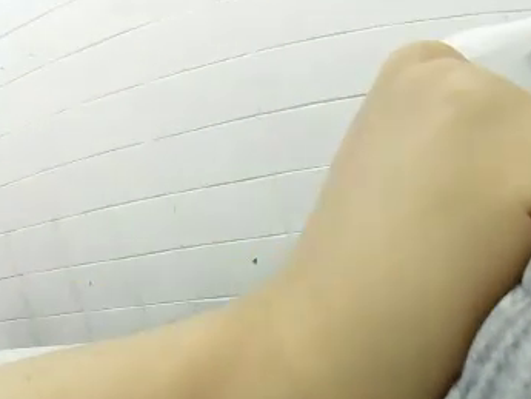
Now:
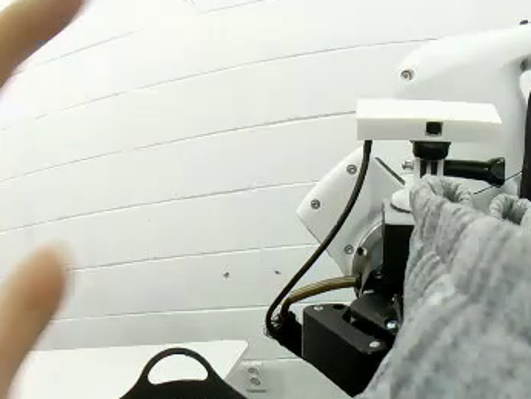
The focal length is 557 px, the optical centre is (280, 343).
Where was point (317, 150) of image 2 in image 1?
[341, 133]
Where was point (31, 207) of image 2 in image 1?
[57, 201]
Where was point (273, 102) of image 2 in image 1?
[293, 86]
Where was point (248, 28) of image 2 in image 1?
[264, 13]
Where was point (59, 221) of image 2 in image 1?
[85, 214]
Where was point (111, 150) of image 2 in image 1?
[134, 141]
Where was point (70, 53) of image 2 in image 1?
[87, 46]
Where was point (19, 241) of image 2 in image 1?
[46, 235]
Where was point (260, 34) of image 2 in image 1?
[277, 19]
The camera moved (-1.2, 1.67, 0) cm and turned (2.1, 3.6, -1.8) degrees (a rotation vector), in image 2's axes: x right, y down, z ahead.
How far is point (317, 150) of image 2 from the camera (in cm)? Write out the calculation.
Match in image 1: (341, 133)
Lens distortion: too large to triangulate
Estimated depth ≈ 160.1 cm
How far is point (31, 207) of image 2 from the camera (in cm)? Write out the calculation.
Match in image 1: (57, 201)
Lens distortion: too large to triangulate
Estimated depth ≈ 186.1 cm
